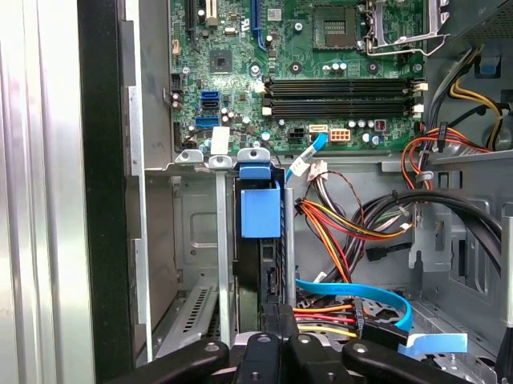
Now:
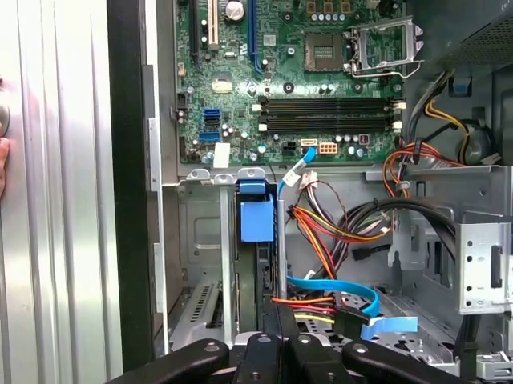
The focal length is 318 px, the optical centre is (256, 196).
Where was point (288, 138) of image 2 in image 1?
[295, 124]
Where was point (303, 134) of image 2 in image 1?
[312, 119]
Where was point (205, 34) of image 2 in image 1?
[202, 8]
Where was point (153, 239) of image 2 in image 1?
[134, 234]
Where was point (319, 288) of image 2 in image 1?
[332, 293]
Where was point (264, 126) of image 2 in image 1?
[269, 110]
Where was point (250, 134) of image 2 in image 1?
[253, 119]
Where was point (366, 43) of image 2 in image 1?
[383, 17]
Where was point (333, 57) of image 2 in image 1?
[346, 33]
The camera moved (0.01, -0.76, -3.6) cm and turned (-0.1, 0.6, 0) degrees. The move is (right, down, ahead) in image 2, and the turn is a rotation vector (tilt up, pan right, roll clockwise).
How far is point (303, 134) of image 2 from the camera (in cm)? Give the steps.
Same point in image 1: (312, 119)
Lens distortion: small
With the camera's turn undone = (312, 119) rotated by (0.1, -0.6, 0) degrees = (309, 119)
Disparity in y = 119 - 134 = -15 px
Pixels from centre = 119 - 196 = -77 px
Depth = (focal length * move down - pixels from centre * move ahead) / disparity = (318 * (-0.76) - (-77) * (-3.6)) / (-15) = (-241.68 - 277.2) / (-15) = -518.88 / (-15) = 34.6 cm
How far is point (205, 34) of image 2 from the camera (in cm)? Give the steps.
Same point in image 1: (202, 8)
Lens distortion: small
With the camera's turn undone = (202, 8) rotated by (0.1, -0.6, 0) degrees = (199, 7)
Disparity in y = 7 - 34 = -27 px
Pixels from centre = 7 - 196 = -189 px
Depth = (focal length * move down - pixels from centre * move ahead) / disparity = (318 * (-0.76) - (-189) * (-3.6)) / (-27) = (-241.68 - 680.4) / (-27) = -922.08 / (-27) = 34.2 cm
